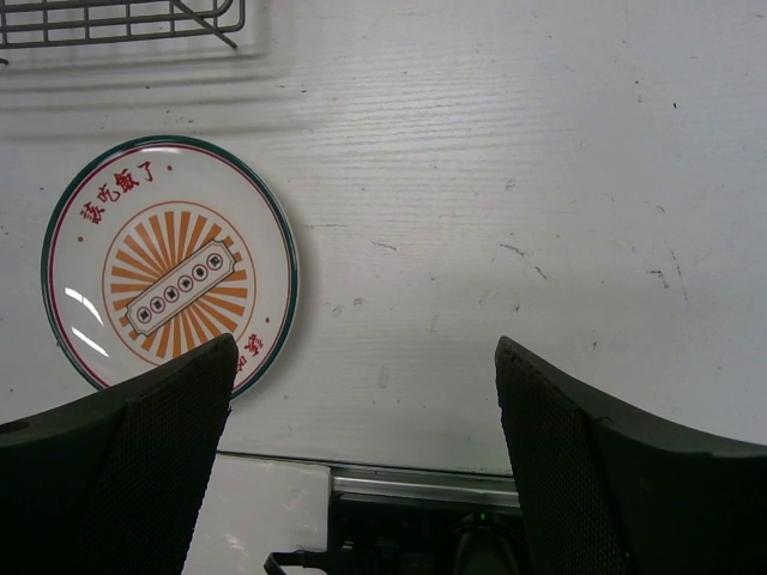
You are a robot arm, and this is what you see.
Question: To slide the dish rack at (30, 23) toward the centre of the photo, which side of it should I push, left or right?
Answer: left

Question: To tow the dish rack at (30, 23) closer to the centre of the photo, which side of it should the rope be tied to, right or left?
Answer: right

